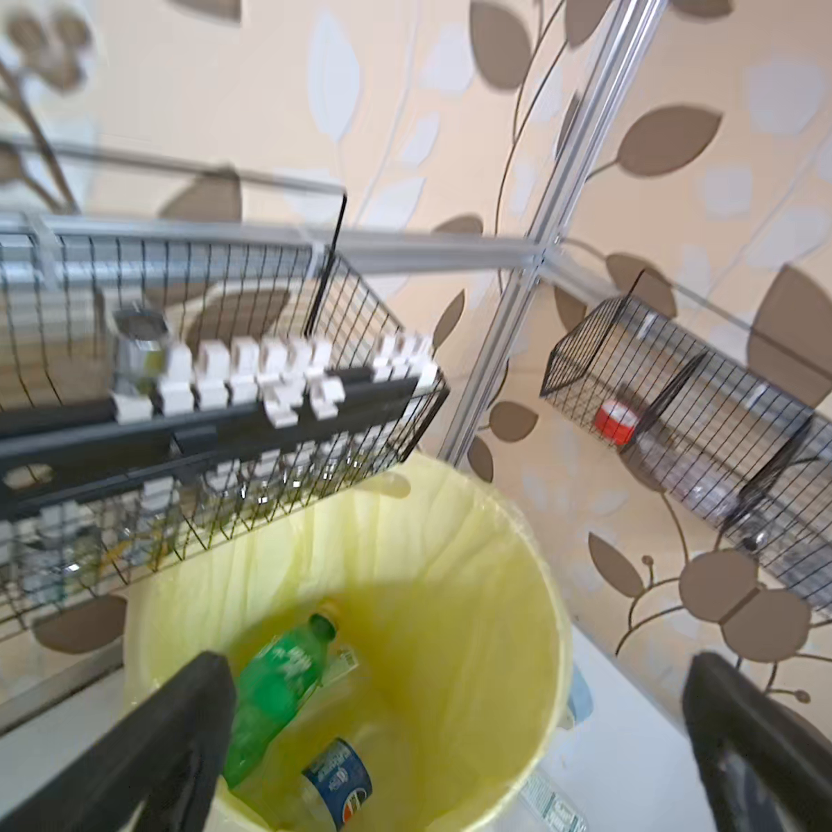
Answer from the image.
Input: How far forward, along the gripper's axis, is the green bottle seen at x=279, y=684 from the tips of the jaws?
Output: 20.9 cm
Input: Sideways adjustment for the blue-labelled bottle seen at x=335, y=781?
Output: 11.0 cm left
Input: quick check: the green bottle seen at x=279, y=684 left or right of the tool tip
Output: Left
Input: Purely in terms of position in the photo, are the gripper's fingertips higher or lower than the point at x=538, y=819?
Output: Higher
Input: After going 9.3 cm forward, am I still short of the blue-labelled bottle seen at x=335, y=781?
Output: Yes
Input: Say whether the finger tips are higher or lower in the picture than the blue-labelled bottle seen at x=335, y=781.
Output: Higher
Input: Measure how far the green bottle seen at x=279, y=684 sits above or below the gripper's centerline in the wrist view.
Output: 29.7 cm down
